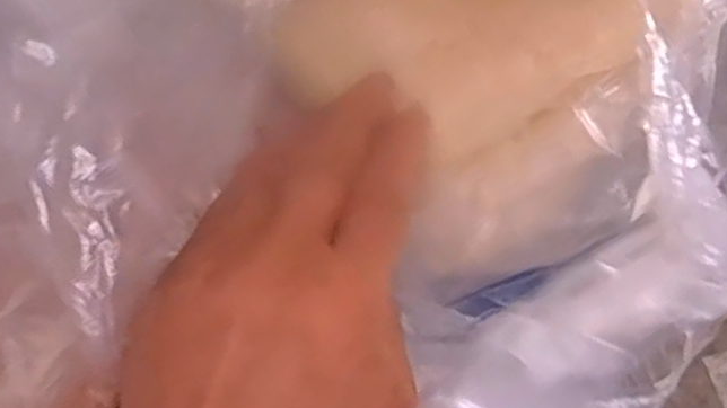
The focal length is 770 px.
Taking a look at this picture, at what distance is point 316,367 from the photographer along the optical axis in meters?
0.203

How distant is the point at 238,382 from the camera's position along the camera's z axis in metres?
0.205

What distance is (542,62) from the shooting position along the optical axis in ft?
0.898

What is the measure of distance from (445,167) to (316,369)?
0.288ft

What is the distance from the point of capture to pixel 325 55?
28.7 centimetres

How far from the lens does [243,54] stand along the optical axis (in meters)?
0.271

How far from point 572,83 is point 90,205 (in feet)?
0.532

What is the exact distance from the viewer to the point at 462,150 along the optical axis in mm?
263

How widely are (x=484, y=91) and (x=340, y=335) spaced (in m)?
0.107

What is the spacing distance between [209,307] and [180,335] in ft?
0.038

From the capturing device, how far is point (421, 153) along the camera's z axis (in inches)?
10.11

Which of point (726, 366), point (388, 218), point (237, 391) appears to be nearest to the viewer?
point (237, 391)

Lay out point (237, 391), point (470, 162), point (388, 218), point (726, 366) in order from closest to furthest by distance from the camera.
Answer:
point (237, 391)
point (388, 218)
point (470, 162)
point (726, 366)

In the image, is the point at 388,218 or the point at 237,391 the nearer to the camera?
the point at 237,391

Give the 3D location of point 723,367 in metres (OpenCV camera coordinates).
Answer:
(0.734, 0.337, 1.464)

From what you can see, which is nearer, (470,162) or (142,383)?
(142,383)

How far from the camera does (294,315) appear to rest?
20.2cm

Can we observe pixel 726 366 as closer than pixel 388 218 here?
No

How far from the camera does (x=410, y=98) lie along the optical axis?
0.270 metres

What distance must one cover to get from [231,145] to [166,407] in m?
0.094

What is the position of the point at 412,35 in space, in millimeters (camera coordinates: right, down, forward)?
(19, -61, 284)

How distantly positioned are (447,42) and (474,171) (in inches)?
2.00

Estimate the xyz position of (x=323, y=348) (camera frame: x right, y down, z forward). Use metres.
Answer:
(-0.010, 0.037, 0.203)
